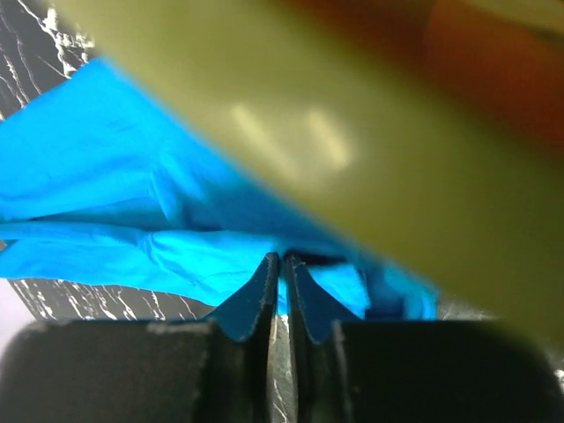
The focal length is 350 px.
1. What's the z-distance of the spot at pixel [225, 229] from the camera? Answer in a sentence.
The spot at pixel [225, 229] sits 0.295 m from the camera.
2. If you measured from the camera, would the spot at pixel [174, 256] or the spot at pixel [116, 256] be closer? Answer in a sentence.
Of the spot at pixel [174, 256] and the spot at pixel [116, 256], nearest the camera position is the spot at pixel [174, 256].
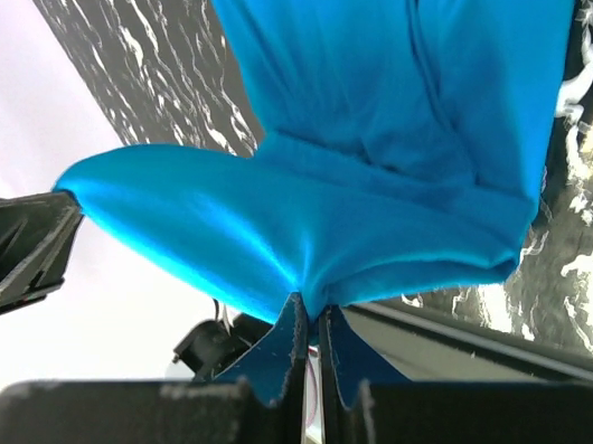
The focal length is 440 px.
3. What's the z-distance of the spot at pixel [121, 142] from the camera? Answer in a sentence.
The spot at pixel [121, 142] sits 0.726 m from the camera.
